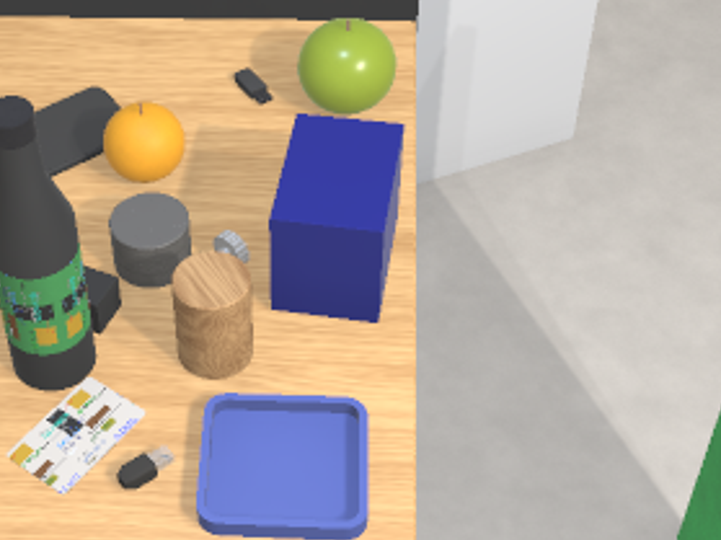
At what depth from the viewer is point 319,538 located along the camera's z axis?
94.7 cm

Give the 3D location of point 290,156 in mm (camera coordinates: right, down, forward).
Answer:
(-49, -80, 1052)

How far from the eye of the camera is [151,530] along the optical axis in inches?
37.25

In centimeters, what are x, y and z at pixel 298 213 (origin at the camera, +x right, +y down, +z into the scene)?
(-4.2, -3.8, 101.4)

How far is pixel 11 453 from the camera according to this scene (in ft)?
3.220

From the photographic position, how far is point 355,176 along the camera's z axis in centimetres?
103.9

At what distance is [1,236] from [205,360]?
17.6 centimetres

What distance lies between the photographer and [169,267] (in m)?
1.078

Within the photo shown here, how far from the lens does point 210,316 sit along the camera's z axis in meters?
0.983

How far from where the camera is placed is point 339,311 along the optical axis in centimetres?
106.8

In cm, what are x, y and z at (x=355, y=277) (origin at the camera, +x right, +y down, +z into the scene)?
(-0.4, 0.6, 104.1)

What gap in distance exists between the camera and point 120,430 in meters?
0.999

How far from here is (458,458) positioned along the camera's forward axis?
195.9cm
